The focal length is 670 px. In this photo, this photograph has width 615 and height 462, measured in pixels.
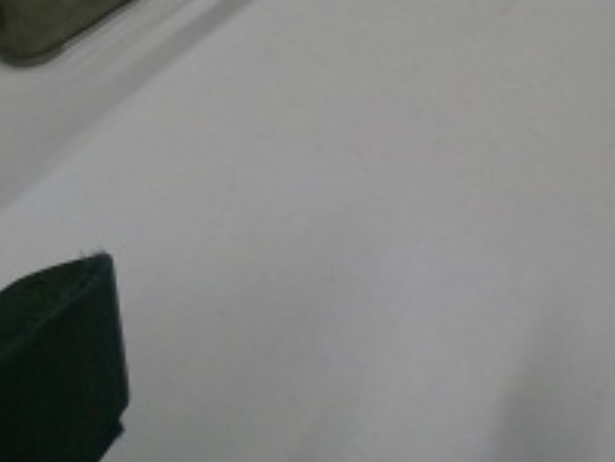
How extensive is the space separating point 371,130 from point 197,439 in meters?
0.107

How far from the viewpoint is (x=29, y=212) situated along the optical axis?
0.180 metres

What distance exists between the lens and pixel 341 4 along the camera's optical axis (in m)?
0.249

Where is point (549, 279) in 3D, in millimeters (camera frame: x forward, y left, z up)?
(170, -64, -13)

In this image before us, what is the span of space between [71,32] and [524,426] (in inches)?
7.08

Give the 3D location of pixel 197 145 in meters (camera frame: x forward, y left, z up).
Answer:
(0.198, 0.031, 0.025)

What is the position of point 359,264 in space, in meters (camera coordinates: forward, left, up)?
(0.172, -0.014, -0.009)

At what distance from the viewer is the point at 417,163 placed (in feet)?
0.644

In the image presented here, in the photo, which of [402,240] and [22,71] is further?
[22,71]

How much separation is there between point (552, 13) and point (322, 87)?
10.5 cm

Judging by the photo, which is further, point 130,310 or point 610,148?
point 610,148

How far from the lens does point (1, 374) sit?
67mm

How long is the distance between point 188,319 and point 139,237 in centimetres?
2.9

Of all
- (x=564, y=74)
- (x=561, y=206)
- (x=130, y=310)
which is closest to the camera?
(x=130, y=310)

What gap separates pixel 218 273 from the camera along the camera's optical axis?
0.169 metres

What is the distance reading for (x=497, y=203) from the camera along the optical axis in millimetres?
187

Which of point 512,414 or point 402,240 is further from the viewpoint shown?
point 402,240

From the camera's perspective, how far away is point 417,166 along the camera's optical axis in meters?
0.195

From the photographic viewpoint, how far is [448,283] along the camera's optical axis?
16.8 centimetres

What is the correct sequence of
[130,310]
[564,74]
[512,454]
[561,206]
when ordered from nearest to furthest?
1. [512,454]
2. [130,310]
3. [561,206]
4. [564,74]

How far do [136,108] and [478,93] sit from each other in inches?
4.31

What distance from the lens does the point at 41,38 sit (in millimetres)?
212

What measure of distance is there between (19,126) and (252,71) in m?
0.071
